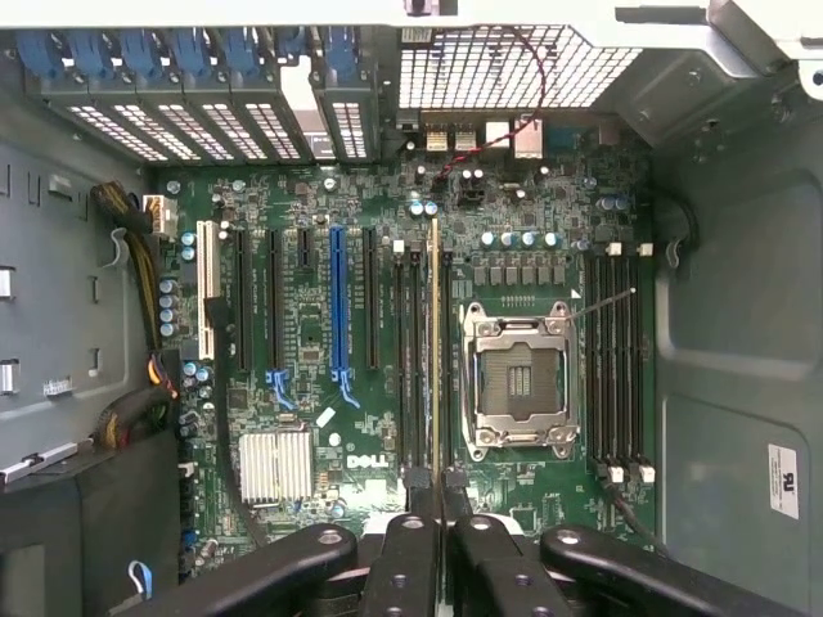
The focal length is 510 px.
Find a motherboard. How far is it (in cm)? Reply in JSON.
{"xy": [406, 298], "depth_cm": 32.7}
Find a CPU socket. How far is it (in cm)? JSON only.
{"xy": [518, 372], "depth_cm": 32.9}
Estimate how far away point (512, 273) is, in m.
0.325
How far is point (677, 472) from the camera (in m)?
0.315
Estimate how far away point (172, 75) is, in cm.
21.4
